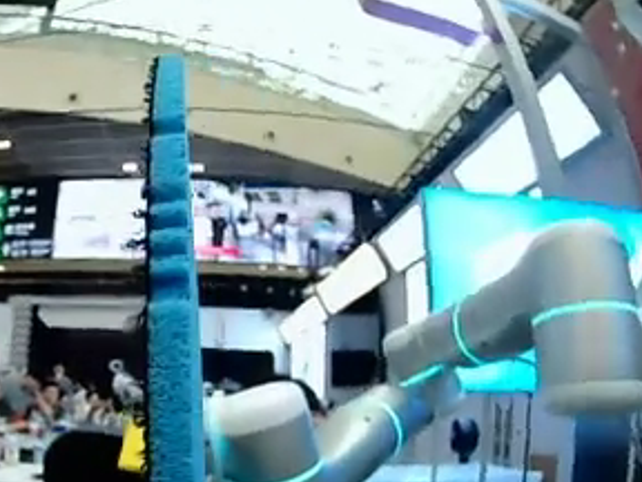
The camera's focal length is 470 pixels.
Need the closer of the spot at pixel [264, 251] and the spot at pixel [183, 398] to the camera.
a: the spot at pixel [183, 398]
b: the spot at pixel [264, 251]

a

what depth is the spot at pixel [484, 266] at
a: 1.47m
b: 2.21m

a

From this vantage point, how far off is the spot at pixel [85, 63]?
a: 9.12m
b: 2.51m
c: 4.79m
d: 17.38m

c

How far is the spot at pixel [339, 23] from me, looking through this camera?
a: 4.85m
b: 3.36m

a

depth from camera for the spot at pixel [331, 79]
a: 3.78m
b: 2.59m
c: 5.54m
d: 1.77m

c

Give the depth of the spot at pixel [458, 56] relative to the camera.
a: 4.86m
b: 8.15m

a

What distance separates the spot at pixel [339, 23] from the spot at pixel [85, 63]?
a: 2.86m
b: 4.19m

a

